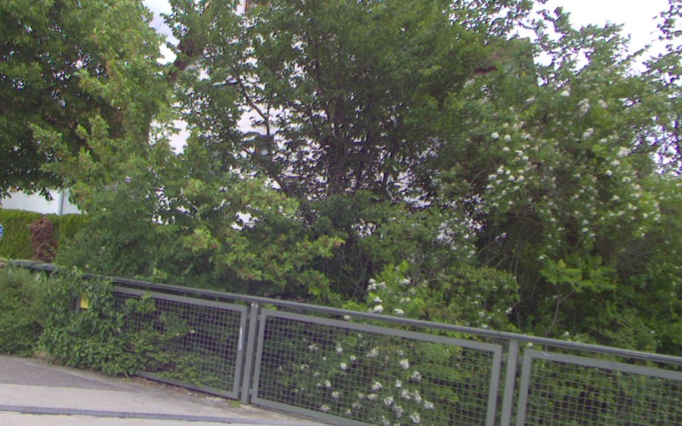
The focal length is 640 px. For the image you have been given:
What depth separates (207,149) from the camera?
737 centimetres

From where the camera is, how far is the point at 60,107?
9.43 meters

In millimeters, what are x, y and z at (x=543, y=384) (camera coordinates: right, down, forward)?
(2698, 2250, 8937)

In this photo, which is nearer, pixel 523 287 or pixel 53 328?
pixel 53 328

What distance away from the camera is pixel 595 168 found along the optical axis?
843cm

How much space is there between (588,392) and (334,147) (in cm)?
541

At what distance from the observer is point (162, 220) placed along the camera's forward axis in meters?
8.04

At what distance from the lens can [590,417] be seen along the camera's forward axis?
9.31 metres

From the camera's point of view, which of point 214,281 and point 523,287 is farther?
point 523,287

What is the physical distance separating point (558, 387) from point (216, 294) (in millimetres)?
4869

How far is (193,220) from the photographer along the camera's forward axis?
721 centimetres

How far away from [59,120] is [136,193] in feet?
11.7

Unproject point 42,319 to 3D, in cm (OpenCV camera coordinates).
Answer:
(-372, 126, 742)

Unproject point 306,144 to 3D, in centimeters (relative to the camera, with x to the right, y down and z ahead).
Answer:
(-48, -85, 851)

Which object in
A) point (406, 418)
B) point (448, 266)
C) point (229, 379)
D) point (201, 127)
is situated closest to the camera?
point (406, 418)

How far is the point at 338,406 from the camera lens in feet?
22.9

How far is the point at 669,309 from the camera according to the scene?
9471 millimetres

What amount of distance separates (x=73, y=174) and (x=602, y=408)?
8.13 m

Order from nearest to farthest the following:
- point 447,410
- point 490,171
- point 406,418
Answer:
point 406,418 < point 447,410 < point 490,171

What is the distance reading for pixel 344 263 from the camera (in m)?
9.53

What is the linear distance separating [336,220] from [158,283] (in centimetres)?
238

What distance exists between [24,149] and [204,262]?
4267 mm

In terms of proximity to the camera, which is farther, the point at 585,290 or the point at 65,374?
the point at 585,290
